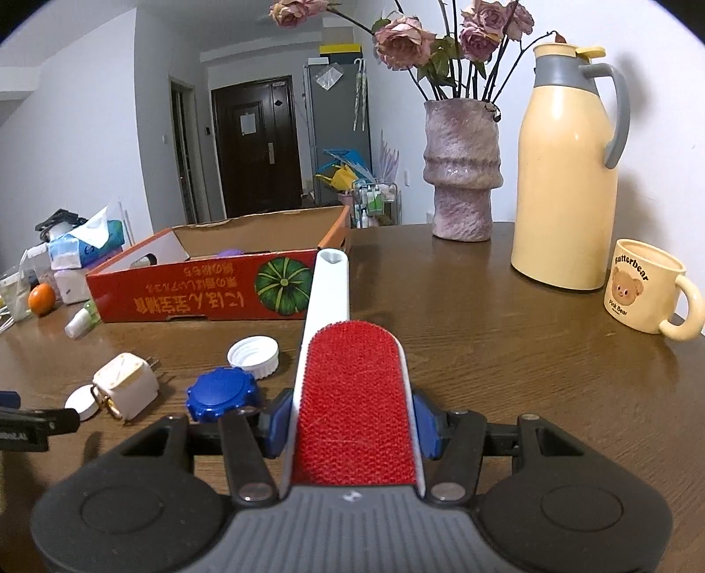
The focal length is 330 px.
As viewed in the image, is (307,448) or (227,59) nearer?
(307,448)

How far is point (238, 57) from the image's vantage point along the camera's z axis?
328.6 cm

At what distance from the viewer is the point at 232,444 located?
7.4 centimetres

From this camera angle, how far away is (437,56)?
355 mm

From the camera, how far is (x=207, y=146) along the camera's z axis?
3.69m

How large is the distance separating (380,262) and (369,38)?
2.63 metres

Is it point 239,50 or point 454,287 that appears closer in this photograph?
point 454,287

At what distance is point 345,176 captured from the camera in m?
2.47

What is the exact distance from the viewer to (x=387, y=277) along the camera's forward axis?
40.2 cm

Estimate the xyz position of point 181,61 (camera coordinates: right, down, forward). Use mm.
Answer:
(-2012, -2998, 2541)

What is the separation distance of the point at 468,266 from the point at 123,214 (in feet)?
9.59

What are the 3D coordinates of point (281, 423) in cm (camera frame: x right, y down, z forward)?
(-2.4, 3.4, 10.3)

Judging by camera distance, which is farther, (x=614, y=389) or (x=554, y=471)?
(x=614, y=389)

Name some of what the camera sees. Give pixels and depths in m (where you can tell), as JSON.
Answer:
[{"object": "bear mug", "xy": [643, 287]}, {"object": "lint brush", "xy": [357, 397], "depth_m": 0.121}, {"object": "cream thermos jug", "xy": [569, 176], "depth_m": 0.284}]

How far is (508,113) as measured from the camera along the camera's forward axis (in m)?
0.68

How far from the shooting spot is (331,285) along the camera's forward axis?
21.3cm

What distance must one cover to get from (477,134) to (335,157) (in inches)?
89.91

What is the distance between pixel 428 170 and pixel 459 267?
0.20 metres
